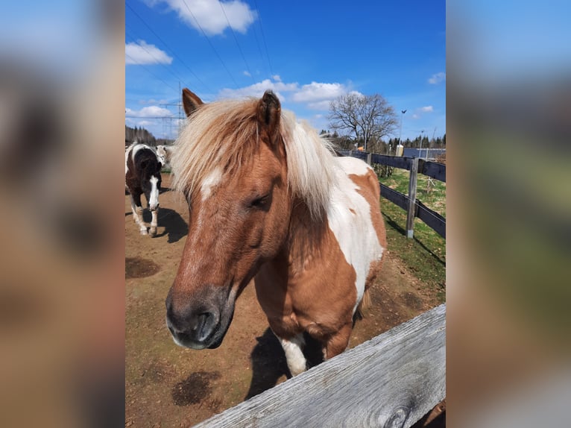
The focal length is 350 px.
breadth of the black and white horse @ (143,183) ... 0.45 m
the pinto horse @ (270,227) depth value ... 1.33 m
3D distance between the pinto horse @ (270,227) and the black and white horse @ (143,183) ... 3.69 m
